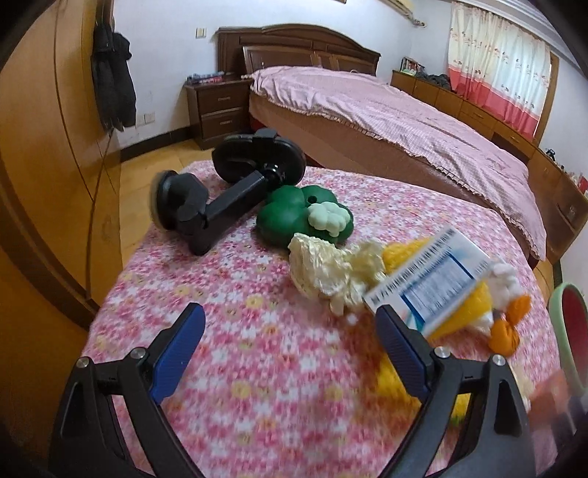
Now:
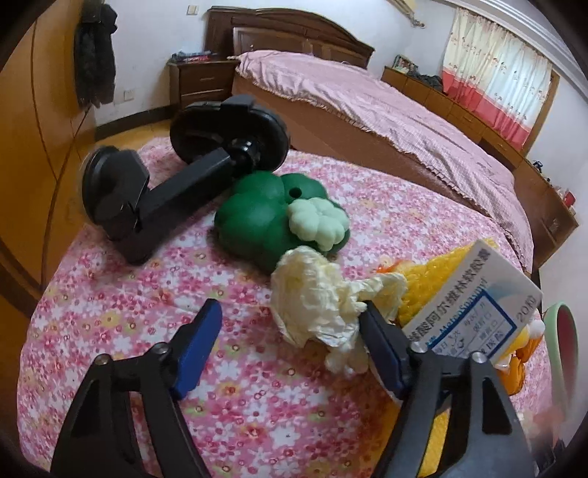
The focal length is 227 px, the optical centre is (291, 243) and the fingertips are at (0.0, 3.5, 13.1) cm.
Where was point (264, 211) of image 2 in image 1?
[290, 213]
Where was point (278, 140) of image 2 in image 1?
[297, 162]
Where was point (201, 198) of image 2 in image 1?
[246, 206]
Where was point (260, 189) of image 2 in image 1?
[286, 198]
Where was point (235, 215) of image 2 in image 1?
[271, 217]
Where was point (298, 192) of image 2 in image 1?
[314, 199]
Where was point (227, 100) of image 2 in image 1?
[257, 134]
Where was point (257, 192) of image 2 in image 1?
[284, 201]
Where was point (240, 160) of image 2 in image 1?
[271, 178]
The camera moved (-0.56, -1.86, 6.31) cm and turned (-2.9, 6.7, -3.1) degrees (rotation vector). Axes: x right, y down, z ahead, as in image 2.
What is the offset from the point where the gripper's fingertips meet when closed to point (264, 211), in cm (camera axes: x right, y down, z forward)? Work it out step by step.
Match in image 1: (290, 213)
Lens distortion: small
Corrected for the turn = (290, 213) rotated by (2.9, -6.7, 3.1) degrees = (265, 200)
Parallax in y = 200 - 211 = -11 px
Pixels from centre = 200 - 243 = -43 px
Depth = (focal length · move down - pixels from centre · move ahead) / parallax = (227 · (-1.86) - (-43) · 6.31) / (-11) = (-422.22 - (-271.33)) / (-11) = -150.89 / (-11) = 13.7 cm
Right of the camera = (x - centre x) · depth / focal length = (264 - 291) · 13.7 / 227 = -1.6 cm
Down from the camera = (y - centre y) · depth / focal length = (211 - 243) · 13.7 / 227 = -1.9 cm
From the fingertips = (right, down, depth) - fingertips = (-1.6, -1.9, 13.7) - (0.0, 3.5, 13.1) = (-1.6, -5.4, 0.6) cm
Is that point where the fingertips would close? no
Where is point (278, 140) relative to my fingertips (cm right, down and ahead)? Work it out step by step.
Match in image 1: (297, 162)
Lens distortion: small
Corrected for the turn = (297, 162) rotated by (2.9, -6.7, 3.1) degrees = (275, 148)
Parallax in y = 148 - 140 = 8 px, too small to triangulate
Depth ≈ 16.6 cm
Right of the camera ≈ -1.1 cm
Down from the camera ≈ -8.1 cm
From the fingertips = (right, down, depth) - fingertips = (-1.1, -8.1, 16.6) - (0.0, 3.5, 13.1) = (-1.1, -11.6, 3.5) cm
Is that point where the fingertips would close? no
